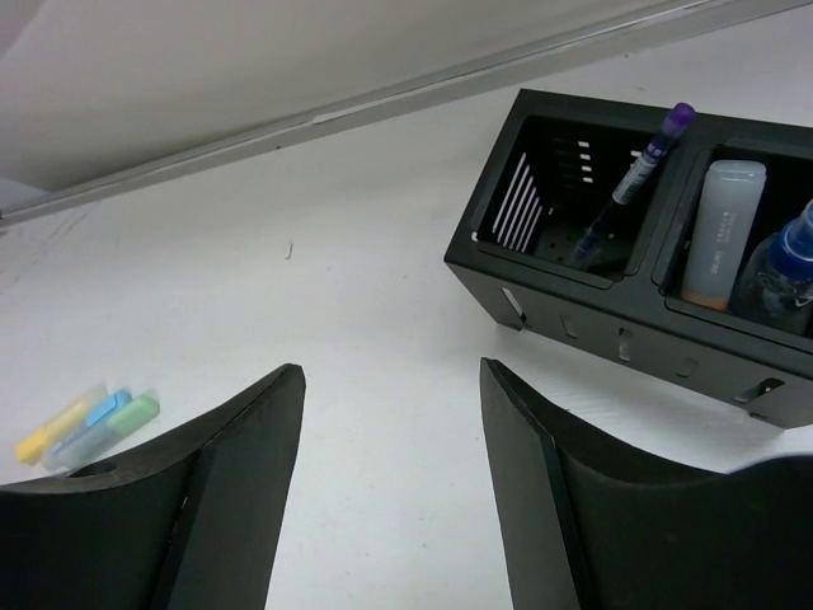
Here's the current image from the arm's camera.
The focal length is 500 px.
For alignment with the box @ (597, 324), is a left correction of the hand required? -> No
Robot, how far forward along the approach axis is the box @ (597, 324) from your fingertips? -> 2.8 inches
